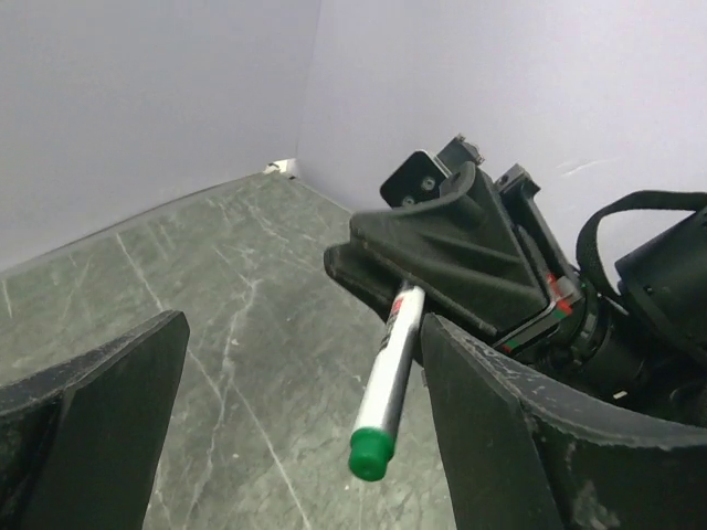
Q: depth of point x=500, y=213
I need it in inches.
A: 8.0 inches
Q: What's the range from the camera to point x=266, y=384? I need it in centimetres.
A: 51.0 centimetres
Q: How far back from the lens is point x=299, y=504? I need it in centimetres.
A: 41.9 centimetres
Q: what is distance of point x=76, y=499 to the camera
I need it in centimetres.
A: 7.9 centimetres
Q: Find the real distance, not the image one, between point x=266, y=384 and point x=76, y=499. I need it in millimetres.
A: 442 millimetres
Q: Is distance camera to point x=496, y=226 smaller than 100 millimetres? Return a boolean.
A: false
